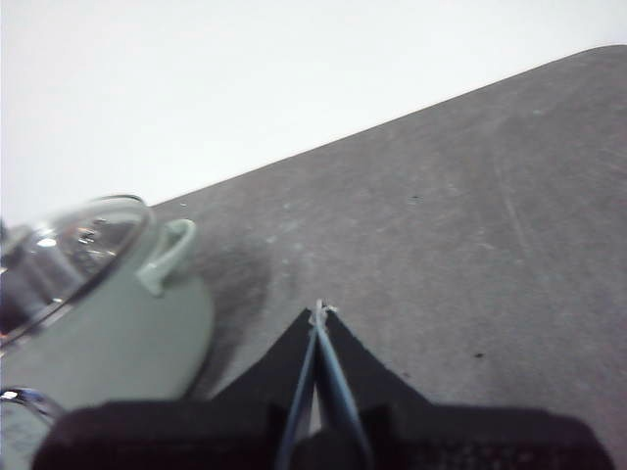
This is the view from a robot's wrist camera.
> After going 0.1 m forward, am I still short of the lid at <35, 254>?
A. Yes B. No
A.
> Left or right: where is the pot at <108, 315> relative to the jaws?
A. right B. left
B.
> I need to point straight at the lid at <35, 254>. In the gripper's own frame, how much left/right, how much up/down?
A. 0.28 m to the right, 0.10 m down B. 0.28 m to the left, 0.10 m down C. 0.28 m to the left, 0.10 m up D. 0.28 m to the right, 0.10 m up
B.
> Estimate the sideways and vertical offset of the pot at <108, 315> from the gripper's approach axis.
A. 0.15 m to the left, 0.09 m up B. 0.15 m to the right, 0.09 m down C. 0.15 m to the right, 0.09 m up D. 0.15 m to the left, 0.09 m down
D.
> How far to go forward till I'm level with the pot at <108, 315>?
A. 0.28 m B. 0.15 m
B.
